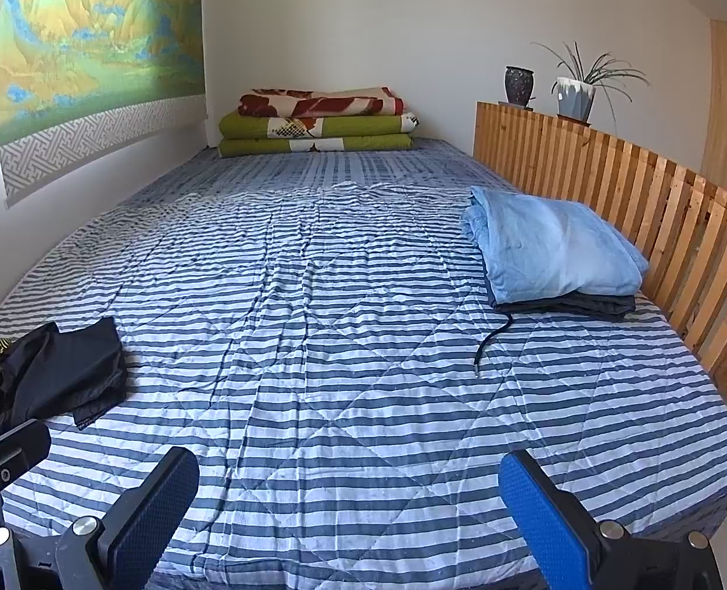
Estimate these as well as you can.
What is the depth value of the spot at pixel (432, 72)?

Looks like 180.4 centimetres.

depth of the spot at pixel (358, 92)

Its depth is about 171.5 centimetres.

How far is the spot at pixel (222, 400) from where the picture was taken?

31.6 centimetres, roughly.

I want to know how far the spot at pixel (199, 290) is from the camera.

The spot at pixel (199, 290) sits about 49.1 centimetres away.

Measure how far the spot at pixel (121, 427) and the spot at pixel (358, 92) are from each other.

Around 189.2 centimetres, point to point.

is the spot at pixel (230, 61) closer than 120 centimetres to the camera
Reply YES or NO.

NO

